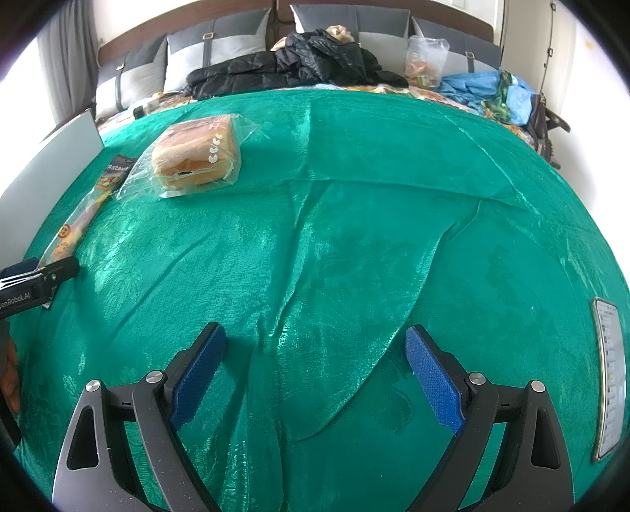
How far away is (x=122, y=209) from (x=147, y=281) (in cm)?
11.7

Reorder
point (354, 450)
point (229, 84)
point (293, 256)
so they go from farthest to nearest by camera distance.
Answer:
point (229, 84), point (293, 256), point (354, 450)

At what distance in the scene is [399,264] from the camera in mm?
140

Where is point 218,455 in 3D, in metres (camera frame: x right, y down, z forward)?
(-0.042, 0.089, 0.078)

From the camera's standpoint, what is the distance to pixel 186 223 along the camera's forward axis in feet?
0.547

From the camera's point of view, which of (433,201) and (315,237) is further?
(433,201)

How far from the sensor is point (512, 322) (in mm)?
112

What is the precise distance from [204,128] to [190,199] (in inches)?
2.52

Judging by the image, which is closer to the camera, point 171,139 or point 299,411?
point 299,411

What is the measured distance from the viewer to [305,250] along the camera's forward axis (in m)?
0.148

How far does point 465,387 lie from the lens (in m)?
0.061

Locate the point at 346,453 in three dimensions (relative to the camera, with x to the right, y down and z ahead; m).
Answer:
(0.015, 0.084, 0.081)

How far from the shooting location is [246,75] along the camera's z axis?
68.6 centimetres

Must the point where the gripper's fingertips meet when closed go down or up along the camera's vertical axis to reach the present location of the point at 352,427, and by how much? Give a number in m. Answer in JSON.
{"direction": "down", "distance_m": 0.037}

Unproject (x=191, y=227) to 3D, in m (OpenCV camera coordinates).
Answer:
(-0.089, -0.025, 0.164)

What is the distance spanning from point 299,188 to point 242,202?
46 mm

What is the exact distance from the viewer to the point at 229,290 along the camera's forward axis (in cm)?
13.2

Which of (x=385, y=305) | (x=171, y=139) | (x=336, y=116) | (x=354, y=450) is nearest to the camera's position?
(x=354, y=450)

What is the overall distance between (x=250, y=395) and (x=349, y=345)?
53 millimetres

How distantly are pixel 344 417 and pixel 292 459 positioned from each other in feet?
0.100

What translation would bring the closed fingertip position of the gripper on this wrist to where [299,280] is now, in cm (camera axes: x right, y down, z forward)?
(-0.8, -2.5, 0.6)

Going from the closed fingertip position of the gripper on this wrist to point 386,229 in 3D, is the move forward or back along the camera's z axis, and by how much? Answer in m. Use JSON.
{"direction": "forward", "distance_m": 0.029}

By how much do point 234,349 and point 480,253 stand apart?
0.171 m

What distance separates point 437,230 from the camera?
0.158 metres

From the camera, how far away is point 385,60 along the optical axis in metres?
0.808

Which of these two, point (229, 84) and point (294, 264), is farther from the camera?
point (229, 84)

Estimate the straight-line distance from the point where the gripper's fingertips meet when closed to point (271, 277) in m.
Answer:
0.037
